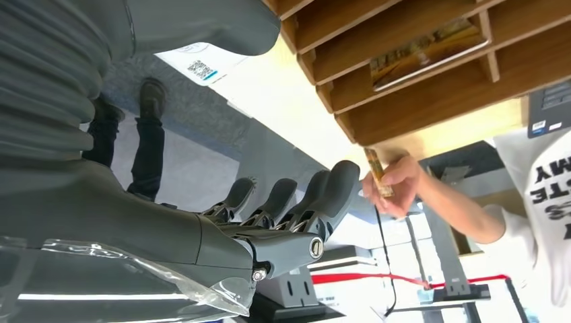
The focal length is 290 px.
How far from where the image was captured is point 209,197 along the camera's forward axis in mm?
2001

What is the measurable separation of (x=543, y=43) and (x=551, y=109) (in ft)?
1.106

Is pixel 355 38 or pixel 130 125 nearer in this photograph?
pixel 355 38

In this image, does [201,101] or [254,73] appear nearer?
[254,73]

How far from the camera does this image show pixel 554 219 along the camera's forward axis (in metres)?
0.639

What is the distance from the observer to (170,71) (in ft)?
4.305

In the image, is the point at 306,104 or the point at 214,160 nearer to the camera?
the point at 306,104

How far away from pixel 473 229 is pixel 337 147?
0.393 metres

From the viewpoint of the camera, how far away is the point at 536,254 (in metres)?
0.634

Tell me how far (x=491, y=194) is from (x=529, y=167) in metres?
2.196

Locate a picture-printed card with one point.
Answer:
(431, 47)

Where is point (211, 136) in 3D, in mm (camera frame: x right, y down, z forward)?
(-453, -178, 1797)

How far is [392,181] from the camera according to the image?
1.607 ft

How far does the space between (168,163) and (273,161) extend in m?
0.847

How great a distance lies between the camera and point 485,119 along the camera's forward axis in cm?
46.0

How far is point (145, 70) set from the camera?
50.99 inches

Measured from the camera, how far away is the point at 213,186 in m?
2.013

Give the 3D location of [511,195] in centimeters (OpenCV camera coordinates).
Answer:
(191.0, 25.8, 242.4)
